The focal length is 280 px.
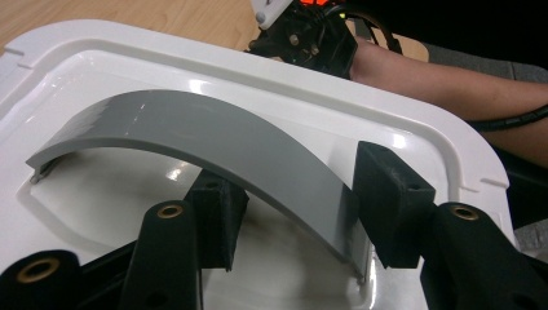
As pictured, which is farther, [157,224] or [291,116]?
[291,116]

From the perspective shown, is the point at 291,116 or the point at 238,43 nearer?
the point at 291,116

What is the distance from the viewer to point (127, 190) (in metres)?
0.126

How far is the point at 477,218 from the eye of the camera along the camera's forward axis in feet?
0.213

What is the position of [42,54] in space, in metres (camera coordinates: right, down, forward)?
(-0.122, -0.053, 0.146)

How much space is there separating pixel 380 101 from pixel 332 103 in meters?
0.027

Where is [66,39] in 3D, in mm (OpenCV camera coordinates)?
(-114, -64, 152)

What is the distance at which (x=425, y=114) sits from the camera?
6.00 inches

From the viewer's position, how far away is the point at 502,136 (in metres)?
0.279

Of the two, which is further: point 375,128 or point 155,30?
point 155,30

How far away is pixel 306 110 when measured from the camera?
0.155 metres

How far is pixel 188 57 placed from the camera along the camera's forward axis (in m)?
0.155

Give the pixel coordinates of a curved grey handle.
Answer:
(213, 146)

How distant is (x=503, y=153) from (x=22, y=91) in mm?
413

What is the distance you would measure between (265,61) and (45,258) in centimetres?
13.5

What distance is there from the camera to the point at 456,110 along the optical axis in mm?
268

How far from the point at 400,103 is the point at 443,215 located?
103 millimetres

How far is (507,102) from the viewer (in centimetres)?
26.1
